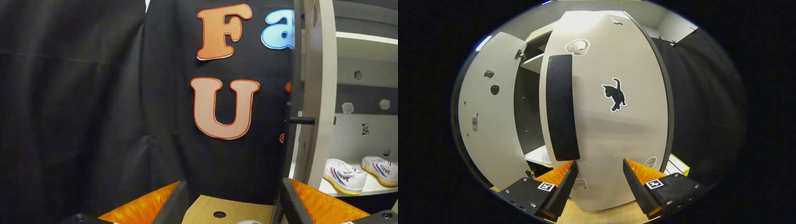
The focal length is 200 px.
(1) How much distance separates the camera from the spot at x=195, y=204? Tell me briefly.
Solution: It's 880 millimeters away.
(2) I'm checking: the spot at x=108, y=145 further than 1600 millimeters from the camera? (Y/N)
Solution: N
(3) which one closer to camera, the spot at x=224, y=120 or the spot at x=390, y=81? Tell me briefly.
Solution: The spot at x=390, y=81 is in front.
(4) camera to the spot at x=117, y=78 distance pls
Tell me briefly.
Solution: I'd say 818 millimeters.
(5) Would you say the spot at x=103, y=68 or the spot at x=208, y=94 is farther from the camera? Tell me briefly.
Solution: The spot at x=208, y=94 is the more distant one.
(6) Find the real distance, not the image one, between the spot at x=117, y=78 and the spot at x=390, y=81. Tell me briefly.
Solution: Around 1150 millimeters.
